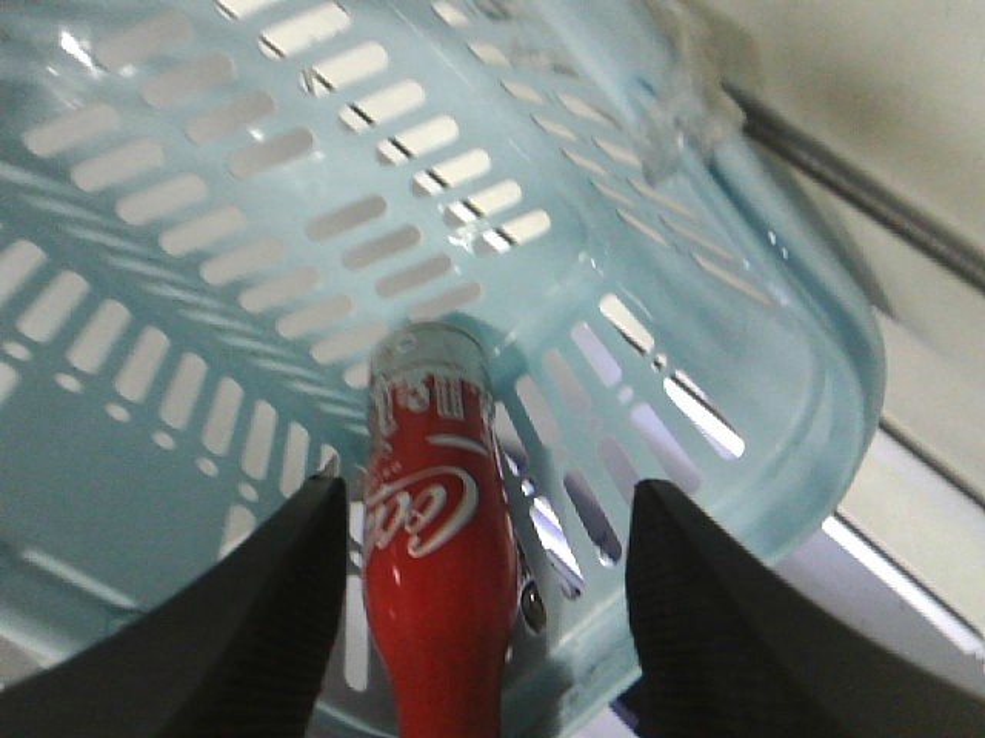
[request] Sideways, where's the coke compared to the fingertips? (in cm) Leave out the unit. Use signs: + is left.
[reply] +1.6
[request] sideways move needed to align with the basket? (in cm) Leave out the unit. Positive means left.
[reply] +9.6
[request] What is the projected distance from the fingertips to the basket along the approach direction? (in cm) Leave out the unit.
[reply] 20.9
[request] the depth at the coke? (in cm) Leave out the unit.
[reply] 23.7
